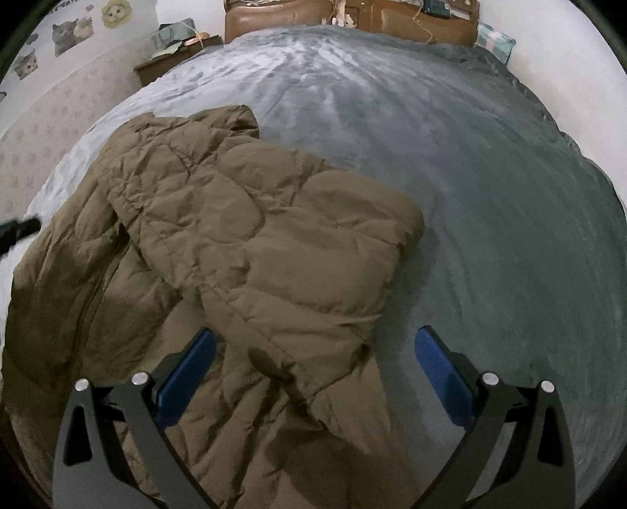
The surface at (358, 323) lies at roughly 14.1 cm from the camera.
The surface at (419, 312) has a depth from the camera of 17.4 cm.
The depth of the surface at (322, 332) is 13.3 cm.
The 3D distance between the surface at (265, 416) and the surface at (231, 340) comes to 5.2 cm.
Between the surface at (322, 332) and the surface at (358, 323), the distance is 2.4 cm.
The distance between the lens and the surface at (149, 282) is 15.8 cm.
The picture puts the surface at (265, 416) at a depth of 11.9 cm.
From the lens, the surface at (254, 300) is about 14.3 cm away.
